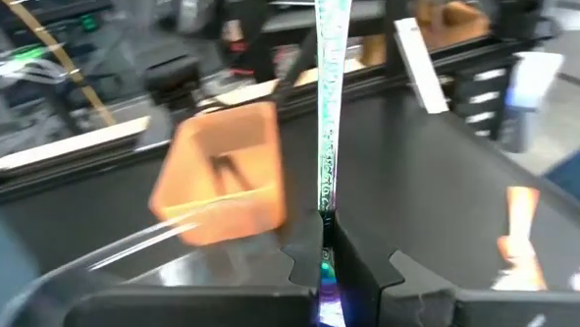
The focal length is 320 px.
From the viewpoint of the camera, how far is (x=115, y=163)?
525 millimetres

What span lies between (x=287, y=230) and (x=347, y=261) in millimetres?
278

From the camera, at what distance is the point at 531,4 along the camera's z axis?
536 millimetres

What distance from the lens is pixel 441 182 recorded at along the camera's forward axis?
361 millimetres

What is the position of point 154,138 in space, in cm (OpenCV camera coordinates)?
(-22.7, -4.1, 53.5)

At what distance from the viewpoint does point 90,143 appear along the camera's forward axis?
0.574m

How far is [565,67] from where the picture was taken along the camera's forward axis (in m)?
2.022

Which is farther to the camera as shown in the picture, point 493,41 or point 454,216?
point 493,41

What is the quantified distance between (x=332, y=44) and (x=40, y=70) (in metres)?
2.233

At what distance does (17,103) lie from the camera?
95.15 inches

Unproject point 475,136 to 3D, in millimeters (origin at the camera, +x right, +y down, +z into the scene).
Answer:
(241, -36, 406)

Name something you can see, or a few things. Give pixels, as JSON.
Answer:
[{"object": "iridescent utensil", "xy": [330, 103]}]

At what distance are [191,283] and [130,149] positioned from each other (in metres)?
0.310

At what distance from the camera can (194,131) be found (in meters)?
0.446

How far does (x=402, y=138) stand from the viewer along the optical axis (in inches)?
17.27

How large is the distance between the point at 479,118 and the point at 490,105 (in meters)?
0.030

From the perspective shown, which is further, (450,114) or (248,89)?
(248,89)

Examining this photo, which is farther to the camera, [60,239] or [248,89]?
[248,89]
